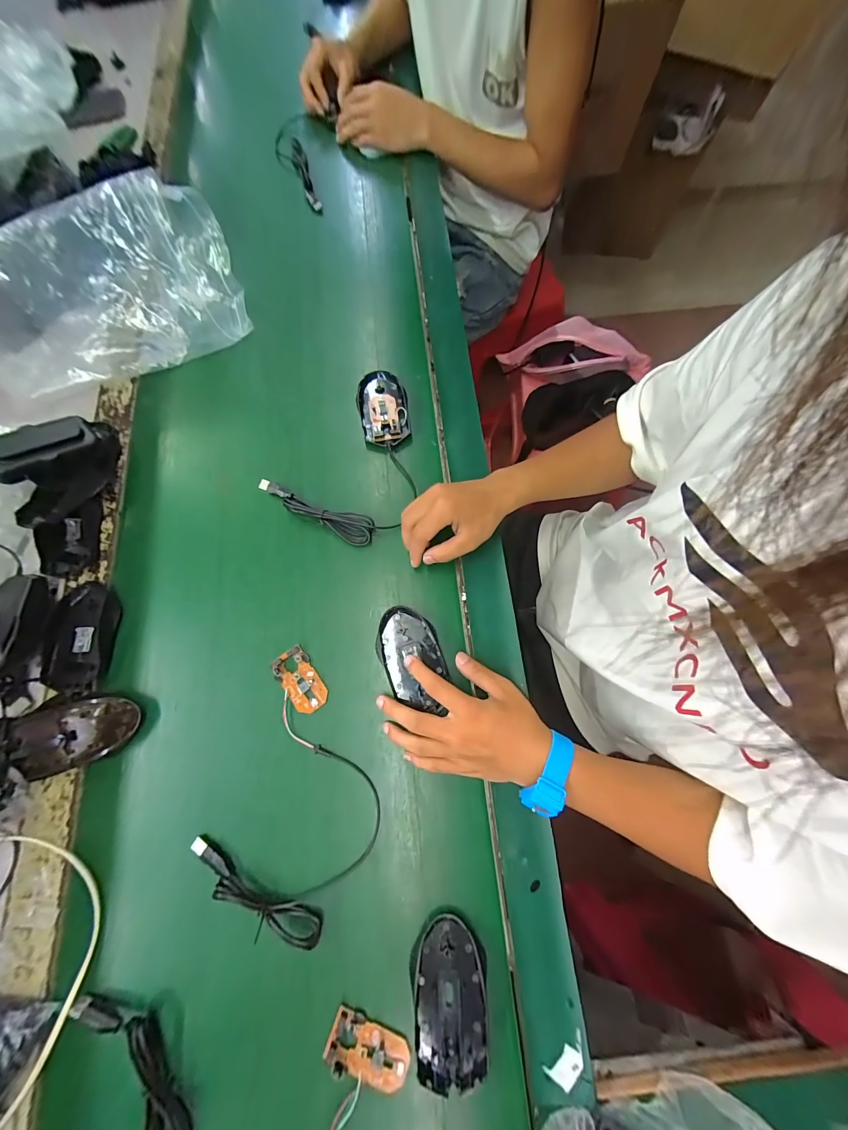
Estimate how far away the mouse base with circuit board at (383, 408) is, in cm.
47.1
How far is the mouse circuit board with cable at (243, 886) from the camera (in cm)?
35.0
